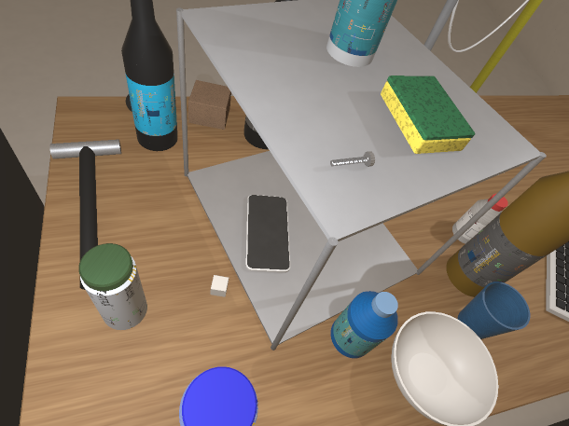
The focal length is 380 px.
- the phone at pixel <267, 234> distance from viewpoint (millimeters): 652
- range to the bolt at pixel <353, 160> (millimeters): 355
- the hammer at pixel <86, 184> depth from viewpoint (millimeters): 630
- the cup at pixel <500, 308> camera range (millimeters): 616
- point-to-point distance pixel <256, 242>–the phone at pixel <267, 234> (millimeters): 25
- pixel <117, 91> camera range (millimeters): 1937
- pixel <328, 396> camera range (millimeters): 534
